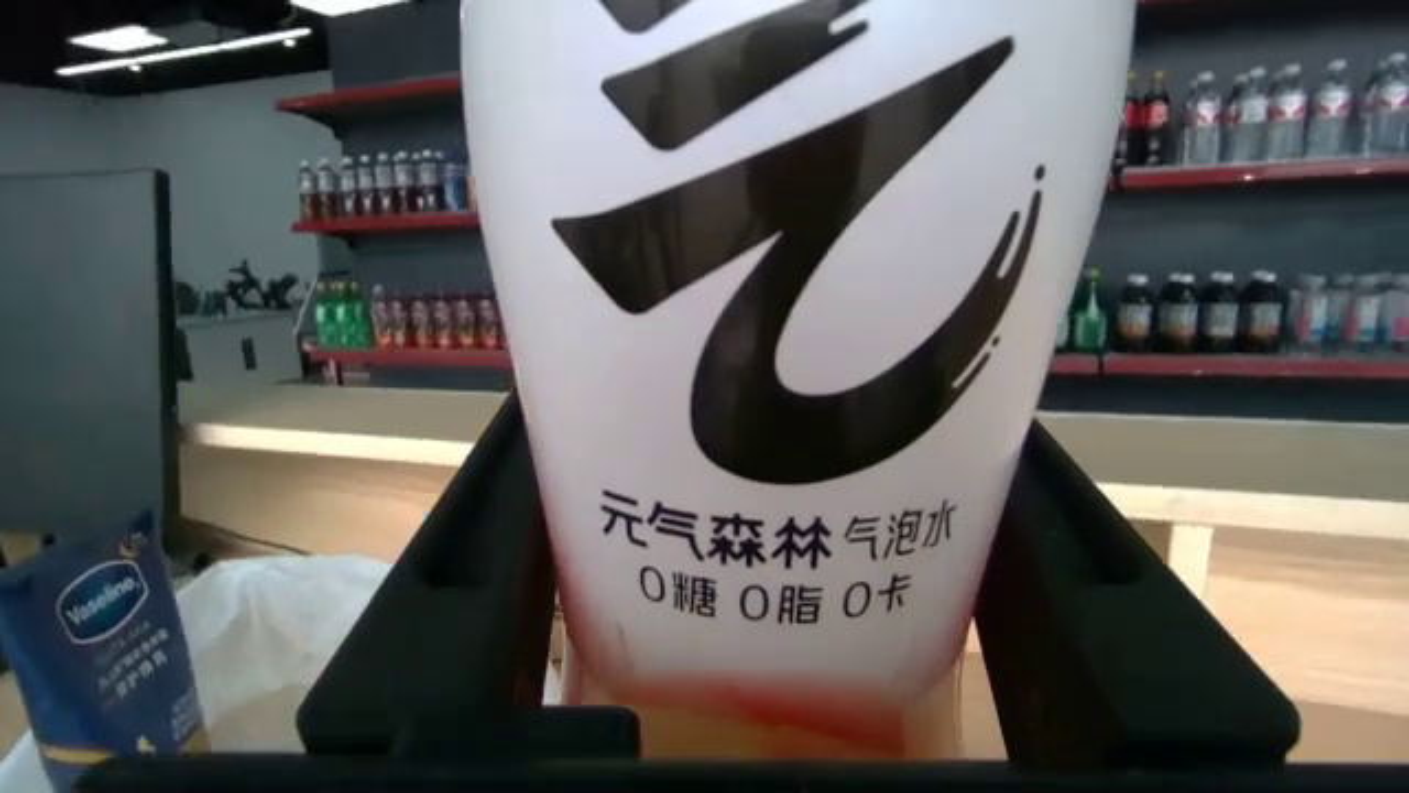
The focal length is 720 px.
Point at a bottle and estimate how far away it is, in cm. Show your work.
Location: (1328, 128)
Edges: (1326, 156), (1334, 60)
Size in the image = √((1334 - 1326)² + (156 - 60)²) = 96 px
True size ≈ 19.8 cm
Distance from the camera = focal length · true size / size in the image = 720 · 19.8 / 96 = 148.5 cm
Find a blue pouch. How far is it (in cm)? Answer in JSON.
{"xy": [91, 617], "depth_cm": 30.5}
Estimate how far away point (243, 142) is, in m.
3.27
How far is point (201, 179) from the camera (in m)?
3.37
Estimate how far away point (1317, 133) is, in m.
1.51
